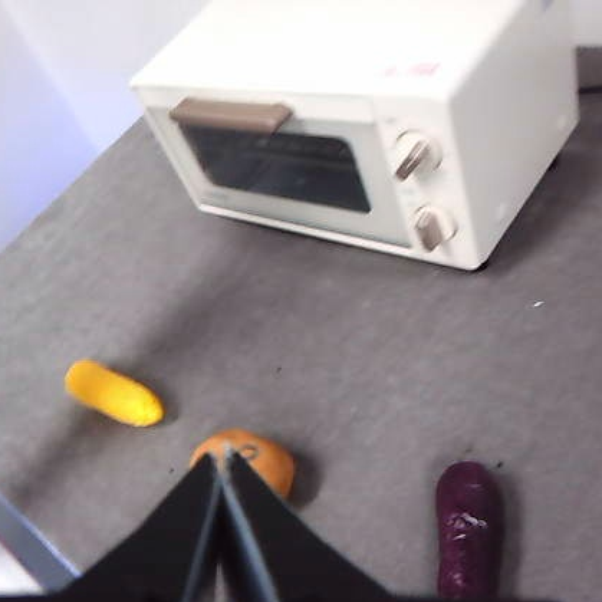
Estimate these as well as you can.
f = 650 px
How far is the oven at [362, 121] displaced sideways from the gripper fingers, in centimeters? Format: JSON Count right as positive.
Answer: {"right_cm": 11.0}
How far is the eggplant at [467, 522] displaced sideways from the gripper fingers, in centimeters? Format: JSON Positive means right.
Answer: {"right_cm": 16.0}
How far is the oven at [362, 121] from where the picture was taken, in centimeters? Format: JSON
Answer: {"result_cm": 51.0}
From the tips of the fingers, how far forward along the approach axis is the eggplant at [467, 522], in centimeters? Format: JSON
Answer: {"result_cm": 23.9}
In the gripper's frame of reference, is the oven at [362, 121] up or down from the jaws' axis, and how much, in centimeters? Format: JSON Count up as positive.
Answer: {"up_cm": 5.0}
